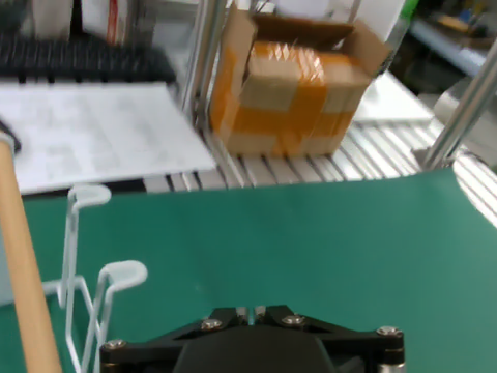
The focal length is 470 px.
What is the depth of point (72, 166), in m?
0.589
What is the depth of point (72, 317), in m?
0.438
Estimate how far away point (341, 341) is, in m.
0.134
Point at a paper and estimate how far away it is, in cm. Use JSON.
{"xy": [101, 134], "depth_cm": 65.4}
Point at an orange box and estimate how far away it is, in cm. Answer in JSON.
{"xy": [299, 65], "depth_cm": 65.9}
